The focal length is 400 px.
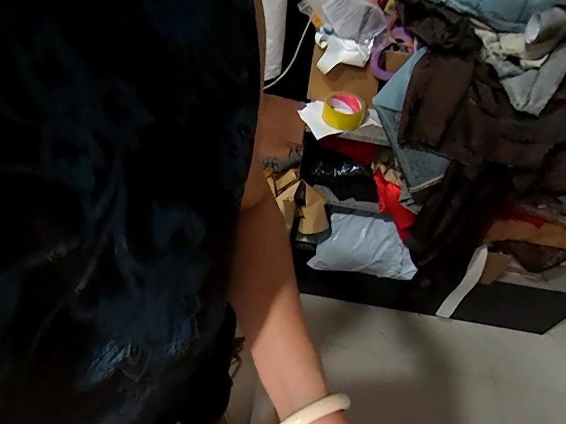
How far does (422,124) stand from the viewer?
888mm

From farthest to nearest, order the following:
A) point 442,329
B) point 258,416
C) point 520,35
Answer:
point 442,329 → point 258,416 → point 520,35

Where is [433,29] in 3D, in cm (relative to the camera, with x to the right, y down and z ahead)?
(31.5, -38.3, 83.5)

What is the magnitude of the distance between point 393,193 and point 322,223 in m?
0.21

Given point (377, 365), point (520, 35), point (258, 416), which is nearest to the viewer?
point (520, 35)

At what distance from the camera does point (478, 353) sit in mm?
1570

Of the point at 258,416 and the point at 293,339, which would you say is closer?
the point at 293,339

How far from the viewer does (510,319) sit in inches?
59.69

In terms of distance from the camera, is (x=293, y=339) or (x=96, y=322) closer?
(x=96, y=322)

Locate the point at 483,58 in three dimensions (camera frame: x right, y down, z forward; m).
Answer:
(0.414, -0.317, 0.821)

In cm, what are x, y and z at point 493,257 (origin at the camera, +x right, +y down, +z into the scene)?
(63.4, 13.7, 120.2)

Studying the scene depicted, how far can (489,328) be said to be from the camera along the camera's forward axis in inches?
61.18

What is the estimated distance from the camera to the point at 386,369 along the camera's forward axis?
56.14 inches

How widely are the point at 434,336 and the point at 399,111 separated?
3.588 ft

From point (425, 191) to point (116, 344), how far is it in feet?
3.03

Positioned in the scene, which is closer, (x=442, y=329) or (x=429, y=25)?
(x=429, y=25)

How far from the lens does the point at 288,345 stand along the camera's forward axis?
362mm

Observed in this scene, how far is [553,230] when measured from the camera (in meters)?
1.08

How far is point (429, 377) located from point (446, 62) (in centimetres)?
129.1

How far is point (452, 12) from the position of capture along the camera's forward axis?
0.83m

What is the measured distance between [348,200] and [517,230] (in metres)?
0.46

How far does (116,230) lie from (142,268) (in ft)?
0.09

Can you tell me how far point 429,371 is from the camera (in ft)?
5.37
